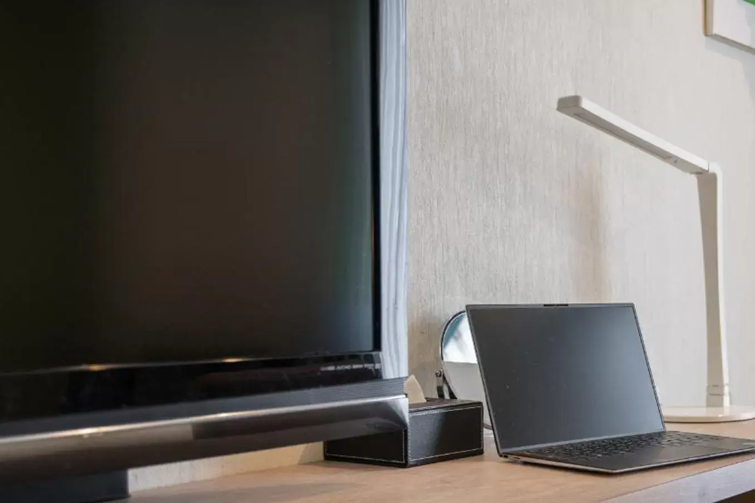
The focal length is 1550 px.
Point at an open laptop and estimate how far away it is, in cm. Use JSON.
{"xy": [577, 390], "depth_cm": 201.5}
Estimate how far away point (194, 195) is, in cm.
154.0
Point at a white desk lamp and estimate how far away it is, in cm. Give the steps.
Pixel: (706, 243)
Edges: (591, 101), (741, 417)
Size in the image = √((741 − 591)² + (417 − 101)²) = 350 px
True size ≈ 53.3 cm
Depth = focal length × true size ÷ size in the image = 1550 × 53.3 ÷ 350 = 236.0 cm
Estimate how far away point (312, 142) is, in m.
1.662
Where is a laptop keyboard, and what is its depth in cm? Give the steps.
Pixel: (622, 445)
Edges: (533, 454), (710, 436)
Size in the image = √((710 − 533)² + (454 − 436)²) = 178 px
True size ≈ 22.3 cm
Depth = focal length × true size ÷ size in the image = 1550 × 22.3 ÷ 178 = 194.2 cm
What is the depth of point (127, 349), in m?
1.479
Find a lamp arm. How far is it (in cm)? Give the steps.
Pixel: (714, 286)
Edges: (712, 163), (717, 407)
Size in the image = √((717 − 712)² + (407 − 163)²) = 244 px
True size ≈ 37.7 cm
Depth = focal length × true size ÷ size in the image = 1550 × 37.7 ÷ 244 = 239.5 cm
